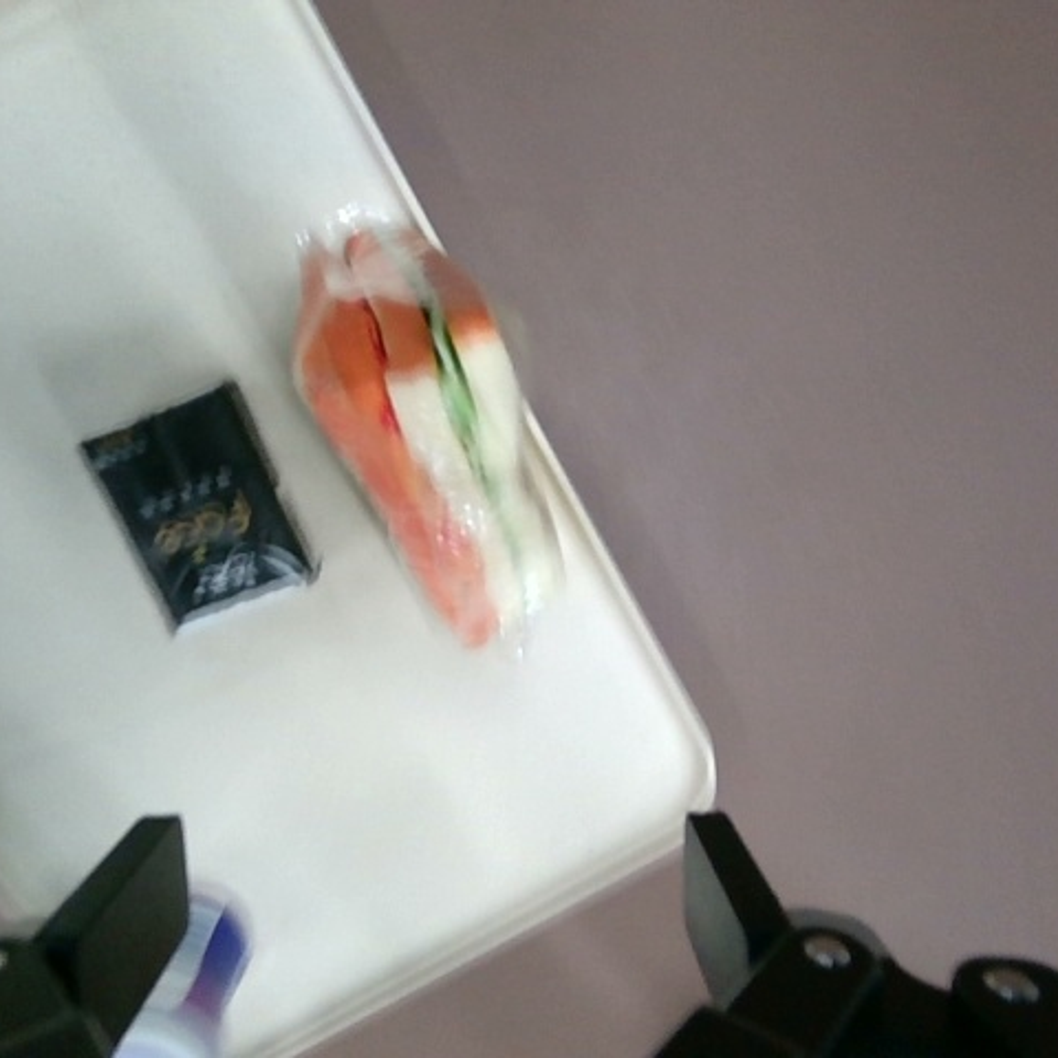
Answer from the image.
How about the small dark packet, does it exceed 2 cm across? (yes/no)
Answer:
Yes
